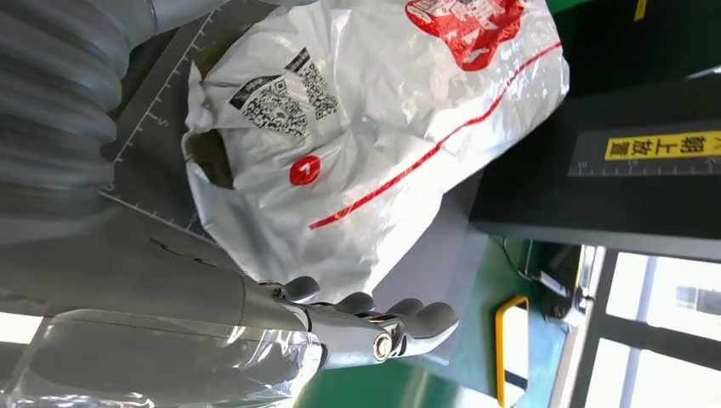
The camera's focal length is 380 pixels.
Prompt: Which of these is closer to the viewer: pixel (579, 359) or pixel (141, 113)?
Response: Pixel (141, 113).

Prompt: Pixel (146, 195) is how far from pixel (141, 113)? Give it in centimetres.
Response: 4.4 cm.

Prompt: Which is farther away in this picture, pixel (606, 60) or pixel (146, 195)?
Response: Pixel (606, 60).

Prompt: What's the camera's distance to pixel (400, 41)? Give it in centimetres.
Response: 22.3 cm.

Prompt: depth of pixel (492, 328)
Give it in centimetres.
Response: 51.6 cm.

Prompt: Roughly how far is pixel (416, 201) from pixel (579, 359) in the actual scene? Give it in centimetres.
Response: 352.8 cm.

